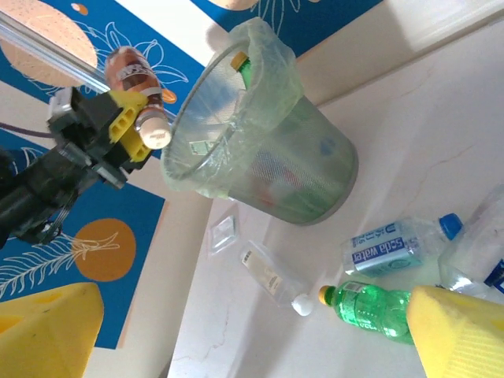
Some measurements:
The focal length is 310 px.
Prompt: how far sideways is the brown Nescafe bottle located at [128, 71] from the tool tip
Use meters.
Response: 0.148m to the left, more or less.

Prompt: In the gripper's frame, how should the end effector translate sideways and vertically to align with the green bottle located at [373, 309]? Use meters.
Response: Move 0.154m to the right and 0.242m down.

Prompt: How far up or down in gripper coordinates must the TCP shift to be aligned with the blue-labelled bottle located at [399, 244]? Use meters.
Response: The gripper should go 0.174m down.

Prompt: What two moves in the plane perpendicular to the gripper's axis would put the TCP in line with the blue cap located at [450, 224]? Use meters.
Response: Shift 0.244m to the right and 0.137m down.

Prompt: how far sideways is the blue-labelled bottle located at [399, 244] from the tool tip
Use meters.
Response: 0.191m to the right, more or less.

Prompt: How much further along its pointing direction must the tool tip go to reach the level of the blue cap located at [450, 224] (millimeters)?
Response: Approximately 253mm.

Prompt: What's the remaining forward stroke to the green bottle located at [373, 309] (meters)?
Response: 0.215m forward.

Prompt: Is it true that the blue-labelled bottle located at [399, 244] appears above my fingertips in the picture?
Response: Yes.

